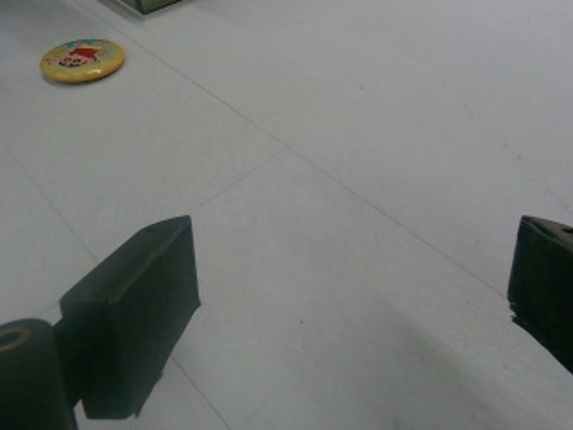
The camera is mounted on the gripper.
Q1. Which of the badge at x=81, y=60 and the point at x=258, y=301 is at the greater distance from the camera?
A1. badge at x=81, y=60

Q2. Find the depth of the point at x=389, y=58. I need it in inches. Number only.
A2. 9.0

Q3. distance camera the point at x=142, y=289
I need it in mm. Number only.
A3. 71

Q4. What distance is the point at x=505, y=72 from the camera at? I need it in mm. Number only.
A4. 217

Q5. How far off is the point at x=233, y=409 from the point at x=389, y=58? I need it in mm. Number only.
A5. 204

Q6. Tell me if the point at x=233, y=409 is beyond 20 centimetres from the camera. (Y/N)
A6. N

